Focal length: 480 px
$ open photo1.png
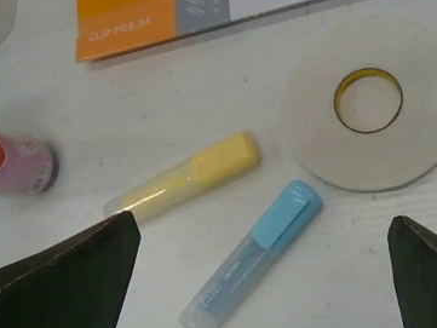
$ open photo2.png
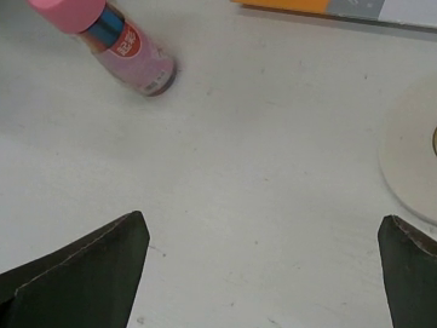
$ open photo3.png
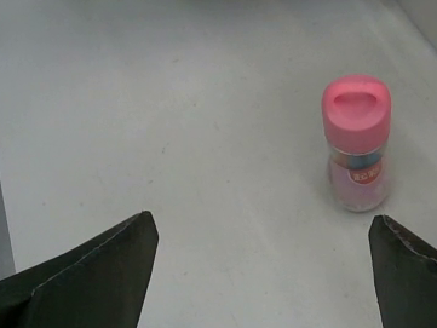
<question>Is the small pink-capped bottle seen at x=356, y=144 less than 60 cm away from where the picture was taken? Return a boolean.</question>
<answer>True</answer>
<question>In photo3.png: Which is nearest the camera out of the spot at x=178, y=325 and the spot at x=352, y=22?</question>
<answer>The spot at x=178, y=325</answer>
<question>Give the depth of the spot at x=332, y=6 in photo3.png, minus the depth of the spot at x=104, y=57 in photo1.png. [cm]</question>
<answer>10.9 cm</answer>
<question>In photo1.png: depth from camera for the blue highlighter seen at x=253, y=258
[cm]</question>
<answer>28.9 cm</answer>
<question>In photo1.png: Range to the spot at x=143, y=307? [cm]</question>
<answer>32.9 cm</answer>
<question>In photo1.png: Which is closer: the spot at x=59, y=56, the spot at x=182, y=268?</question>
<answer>The spot at x=182, y=268</answer>
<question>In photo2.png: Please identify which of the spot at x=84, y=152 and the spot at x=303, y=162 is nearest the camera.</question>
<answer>The spot at x=303, y=162</answer>
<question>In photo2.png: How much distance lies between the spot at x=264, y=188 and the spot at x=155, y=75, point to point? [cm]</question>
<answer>13.3 cm</answer>
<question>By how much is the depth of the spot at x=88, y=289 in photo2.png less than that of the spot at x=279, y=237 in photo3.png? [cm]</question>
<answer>26.5 cm</answer>
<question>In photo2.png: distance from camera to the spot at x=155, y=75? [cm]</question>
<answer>39.2 cm</answer>
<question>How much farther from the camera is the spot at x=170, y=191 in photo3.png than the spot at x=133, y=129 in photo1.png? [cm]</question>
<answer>6.7 cm</answer>
